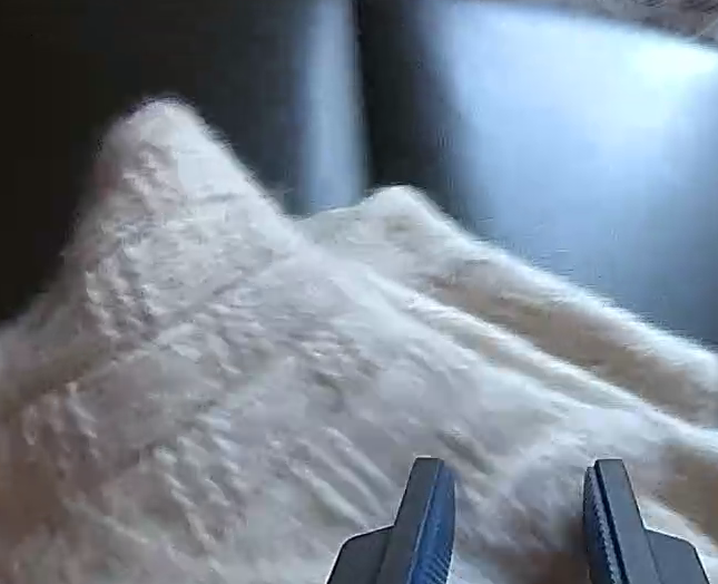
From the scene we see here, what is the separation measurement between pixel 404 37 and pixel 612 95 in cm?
12.7

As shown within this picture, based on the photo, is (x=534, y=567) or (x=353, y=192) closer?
(x=534, y=567)

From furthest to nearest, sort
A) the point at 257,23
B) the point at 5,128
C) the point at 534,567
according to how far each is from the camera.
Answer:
the point at 257,23 → the point at 5,128 → the point at 534,567

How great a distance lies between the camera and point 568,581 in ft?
0.387

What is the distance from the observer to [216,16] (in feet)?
1.174

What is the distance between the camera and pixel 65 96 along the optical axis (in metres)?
0.300

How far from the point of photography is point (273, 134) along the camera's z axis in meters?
0.301

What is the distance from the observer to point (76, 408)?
5.35 inches

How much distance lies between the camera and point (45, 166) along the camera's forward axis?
27.0 cm

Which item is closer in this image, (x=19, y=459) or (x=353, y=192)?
(x=19, y=459)

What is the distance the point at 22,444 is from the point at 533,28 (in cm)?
38.1

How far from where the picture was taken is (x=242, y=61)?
33.3 cm

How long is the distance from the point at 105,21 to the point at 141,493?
0.989 feet

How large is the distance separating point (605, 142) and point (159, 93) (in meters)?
0.227

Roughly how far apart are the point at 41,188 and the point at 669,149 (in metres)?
0.316

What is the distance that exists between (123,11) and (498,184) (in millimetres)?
235

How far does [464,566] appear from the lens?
4.90 inches

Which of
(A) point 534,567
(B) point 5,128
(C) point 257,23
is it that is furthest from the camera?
(C) point 257,23

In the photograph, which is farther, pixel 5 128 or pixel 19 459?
pixel 5 128

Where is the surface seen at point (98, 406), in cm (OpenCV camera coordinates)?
(-5.6, 2.3, 13.6)

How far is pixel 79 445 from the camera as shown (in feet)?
0.435

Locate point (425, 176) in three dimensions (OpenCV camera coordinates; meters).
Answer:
(0.029, -0.050, 0.297)

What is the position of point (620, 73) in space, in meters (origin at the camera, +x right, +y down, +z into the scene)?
(0.158, -0.138, 0.387)
